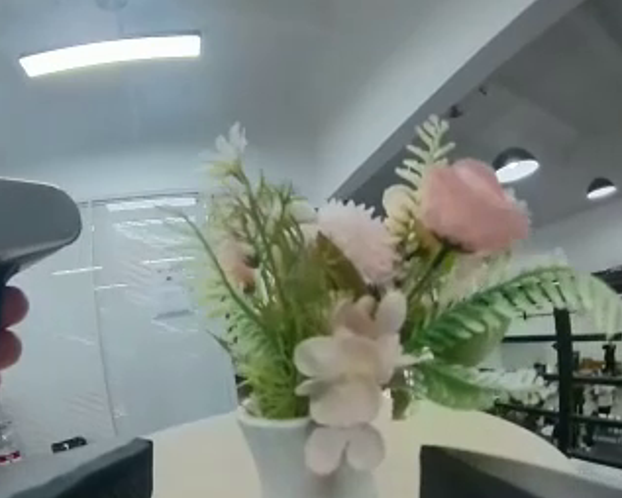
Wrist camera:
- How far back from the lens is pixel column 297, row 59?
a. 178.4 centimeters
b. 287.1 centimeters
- b
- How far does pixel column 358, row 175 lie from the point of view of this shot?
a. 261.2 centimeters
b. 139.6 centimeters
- a
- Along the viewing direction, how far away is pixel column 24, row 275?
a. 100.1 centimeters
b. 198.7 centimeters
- b
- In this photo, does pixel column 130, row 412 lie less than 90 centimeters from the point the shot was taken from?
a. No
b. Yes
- a
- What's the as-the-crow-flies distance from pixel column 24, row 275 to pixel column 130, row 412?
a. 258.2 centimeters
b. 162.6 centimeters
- b
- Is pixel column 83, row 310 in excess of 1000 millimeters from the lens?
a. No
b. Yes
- b
